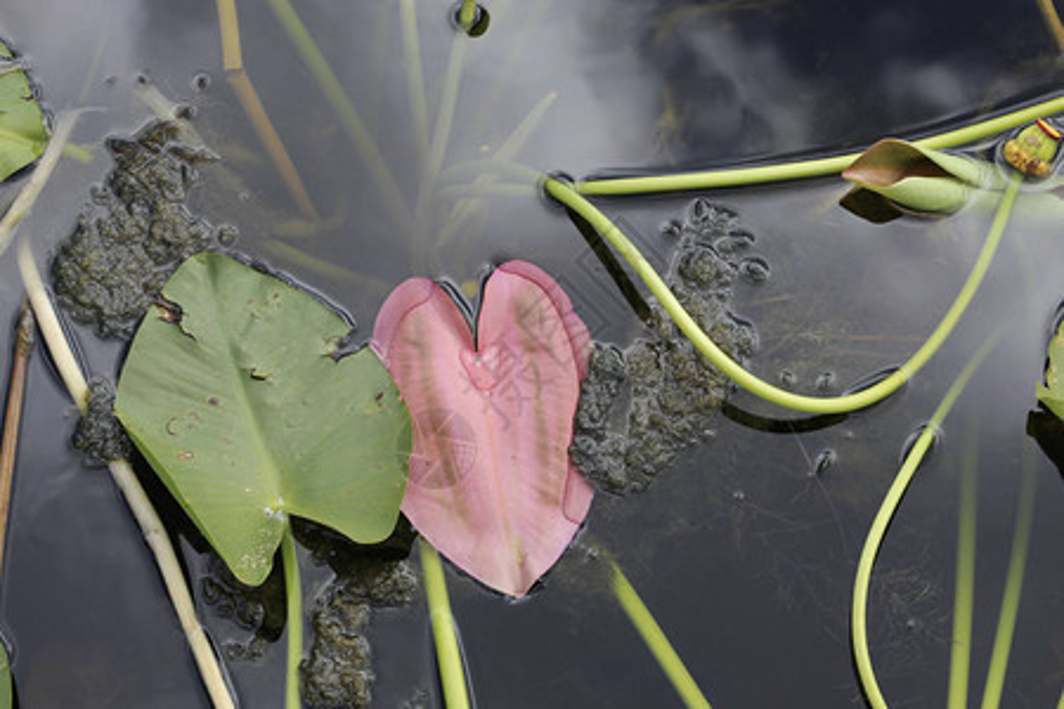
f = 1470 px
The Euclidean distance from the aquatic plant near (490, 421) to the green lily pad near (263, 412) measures 12.7 centimetres.
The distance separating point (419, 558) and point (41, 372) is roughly 24.1 centimetres.
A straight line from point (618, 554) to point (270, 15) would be 40.4 centimetres long.
